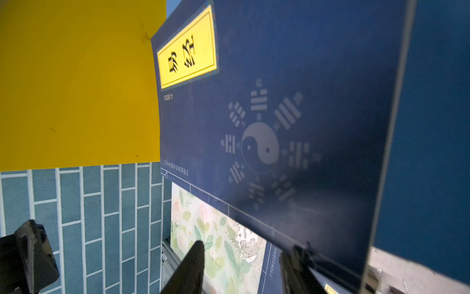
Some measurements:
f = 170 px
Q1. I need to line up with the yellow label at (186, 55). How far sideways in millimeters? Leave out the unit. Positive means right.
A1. -37

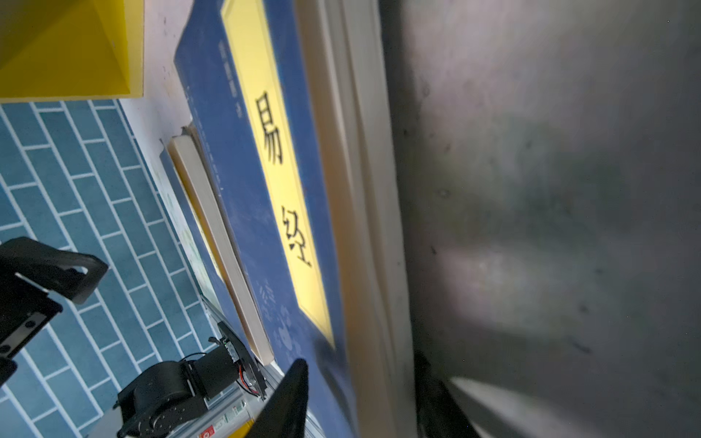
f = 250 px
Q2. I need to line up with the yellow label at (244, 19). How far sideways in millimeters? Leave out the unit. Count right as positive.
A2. -29

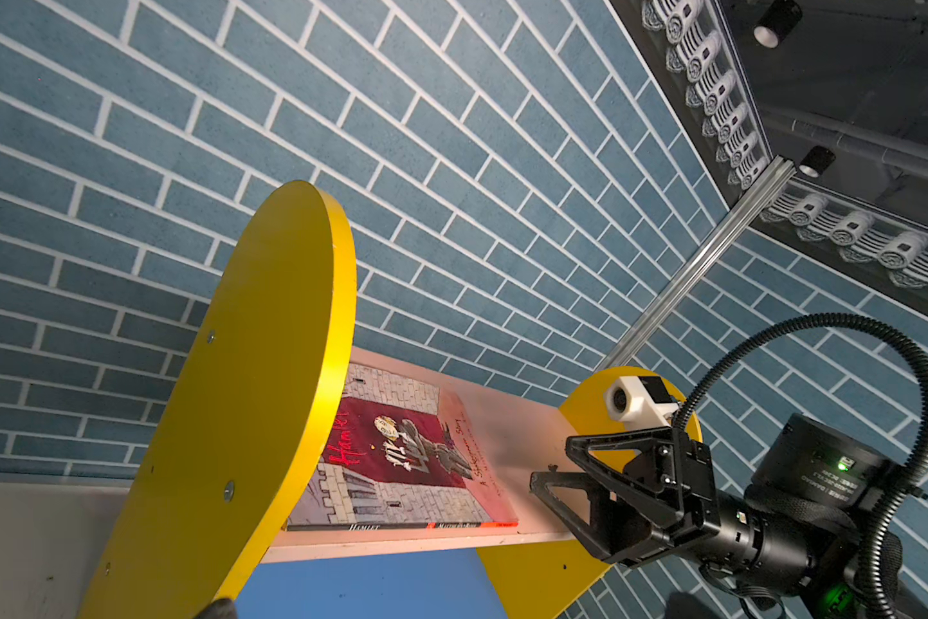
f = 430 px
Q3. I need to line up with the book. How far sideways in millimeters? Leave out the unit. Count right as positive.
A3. -30

